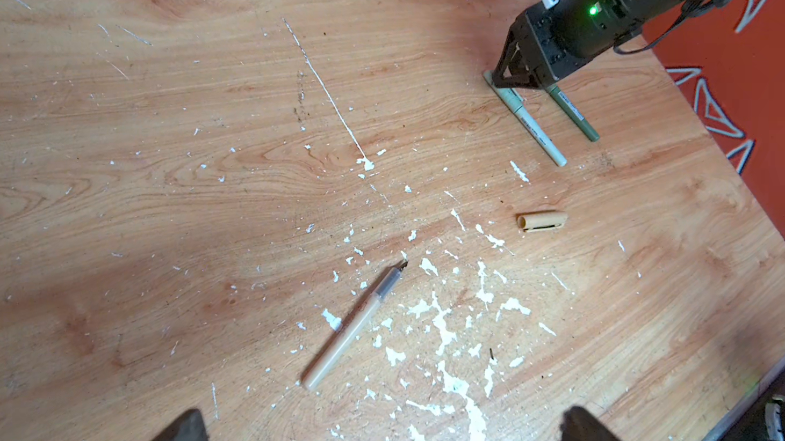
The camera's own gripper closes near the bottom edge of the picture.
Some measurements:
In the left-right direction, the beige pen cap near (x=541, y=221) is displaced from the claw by 17 cm to the right.
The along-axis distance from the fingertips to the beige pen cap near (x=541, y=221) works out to 27 cm.
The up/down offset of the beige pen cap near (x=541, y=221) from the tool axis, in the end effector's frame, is 8 cm down.
